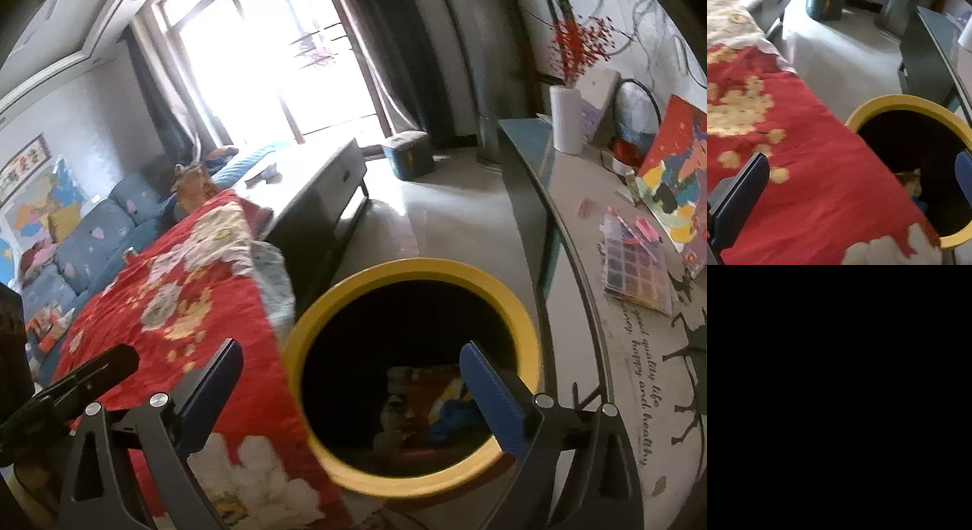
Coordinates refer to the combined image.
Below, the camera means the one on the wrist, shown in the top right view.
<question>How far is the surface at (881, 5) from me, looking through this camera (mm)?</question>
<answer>Approximately 1813 mm.</answer>
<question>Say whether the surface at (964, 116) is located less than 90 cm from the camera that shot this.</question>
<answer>Yes.</answer>
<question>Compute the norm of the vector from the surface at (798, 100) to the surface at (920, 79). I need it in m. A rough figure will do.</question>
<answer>Approximately 0.83 m.</answer>
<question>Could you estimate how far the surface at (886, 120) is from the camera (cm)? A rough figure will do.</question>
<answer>Approximately 40 cm.</answer>
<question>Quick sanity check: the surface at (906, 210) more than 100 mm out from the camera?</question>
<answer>Yes.</answer>
